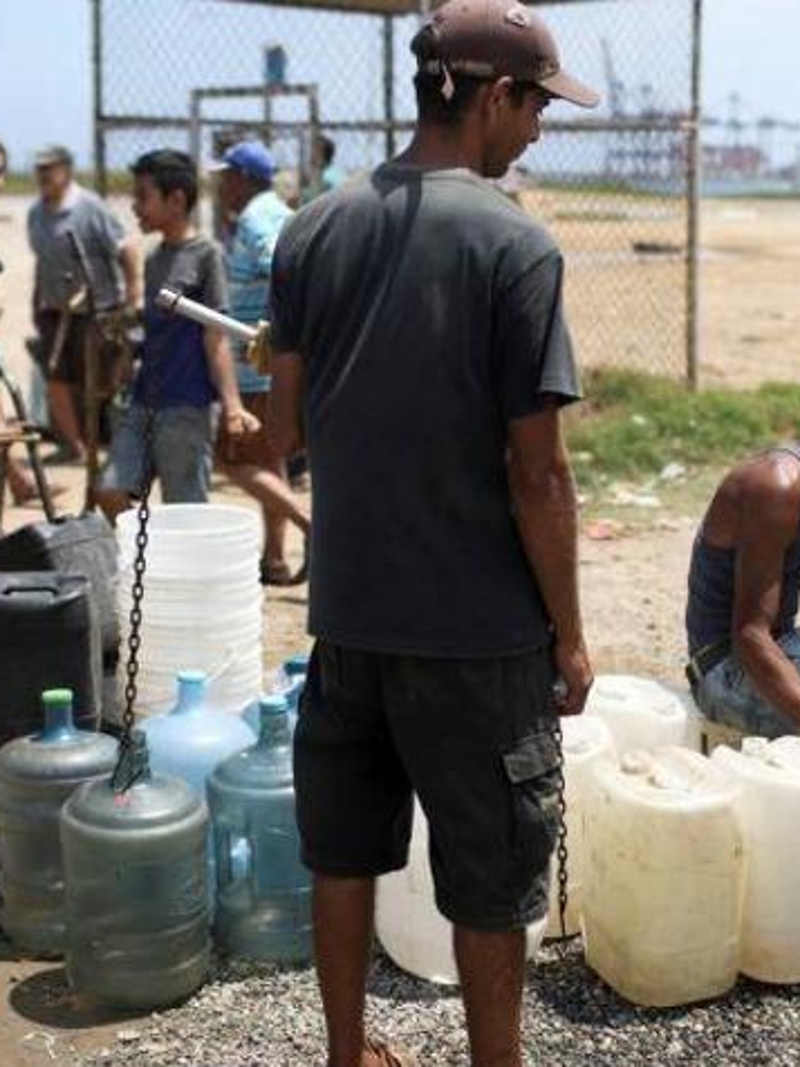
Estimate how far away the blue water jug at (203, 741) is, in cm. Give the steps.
Endpoints: (217, 705), (154, 773)
True span ≈ 24.2 cm
Apparent span = √((217 − 154)² + (773 − 705)²) = 93 px
Focal length ≈ 1720 px
Distance from the camera = focal length × true span ÷ apparent span = 1720 × 24.2 ÷ 93 = 447.6 cm
